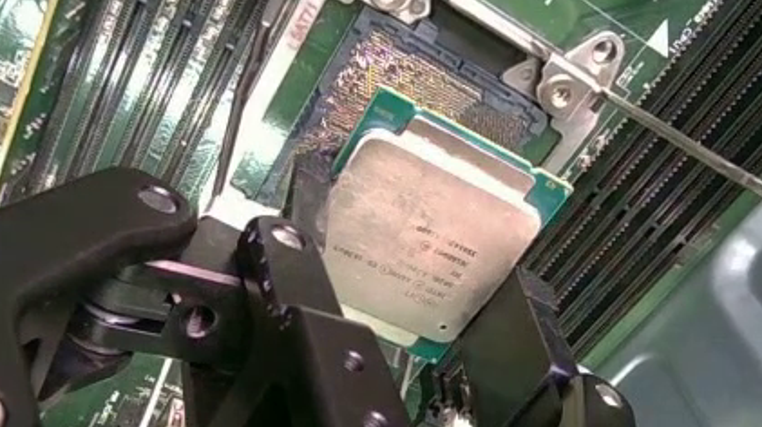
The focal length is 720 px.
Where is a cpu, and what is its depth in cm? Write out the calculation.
Position in the image: (435, 245)
Endpoints: (335, 174), (504, 278)
Size in pixels = sqrt((504 - 335)^2 + (278 - 174)^2) = 198 px
Actual size ≈ 4.3 cm
Depth = focal length * actual size / size in pixels = 720 * 4.3 / 198 = 15.6 cm
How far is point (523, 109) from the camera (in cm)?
16.9
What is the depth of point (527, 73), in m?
0.17
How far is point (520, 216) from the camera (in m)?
0.15
